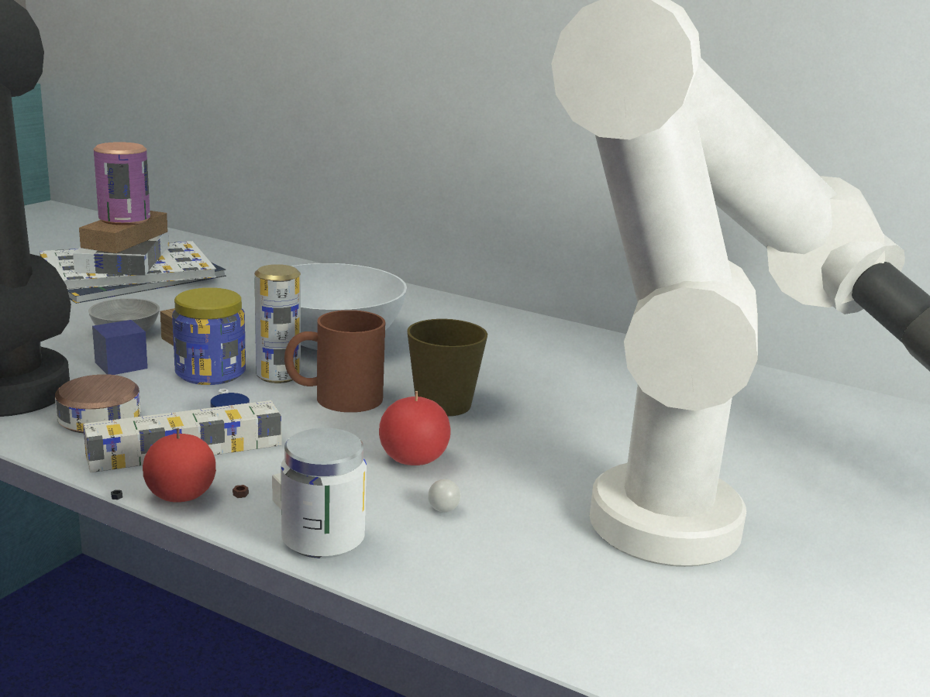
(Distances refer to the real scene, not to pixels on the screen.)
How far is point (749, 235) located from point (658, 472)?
1.753 ft

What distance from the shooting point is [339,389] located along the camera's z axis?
1.15m

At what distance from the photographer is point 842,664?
78.6cm

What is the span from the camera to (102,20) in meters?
1.77

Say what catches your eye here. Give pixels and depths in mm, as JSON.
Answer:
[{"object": "nut", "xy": [240, 491], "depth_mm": 965}, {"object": "can", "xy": [277, 320], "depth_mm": 1189}]

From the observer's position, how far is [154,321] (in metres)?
1.33

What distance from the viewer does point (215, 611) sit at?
208.9 cm

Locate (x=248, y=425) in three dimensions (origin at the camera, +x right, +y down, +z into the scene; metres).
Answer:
(-0.221, 0.079, 1.047)

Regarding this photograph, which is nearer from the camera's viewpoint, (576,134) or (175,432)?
(175,432)

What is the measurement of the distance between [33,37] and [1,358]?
0.34m

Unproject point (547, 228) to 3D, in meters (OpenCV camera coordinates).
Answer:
(0.118, -0.172, 1.468)

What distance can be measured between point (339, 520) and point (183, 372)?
0.42 m

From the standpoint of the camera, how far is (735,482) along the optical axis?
105.3cm

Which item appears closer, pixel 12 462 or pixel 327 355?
pixel 12 462

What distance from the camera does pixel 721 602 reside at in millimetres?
853

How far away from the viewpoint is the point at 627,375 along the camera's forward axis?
4.291 feet

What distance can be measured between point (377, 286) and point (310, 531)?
0.60m

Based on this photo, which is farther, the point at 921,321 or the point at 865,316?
the point at 865,316
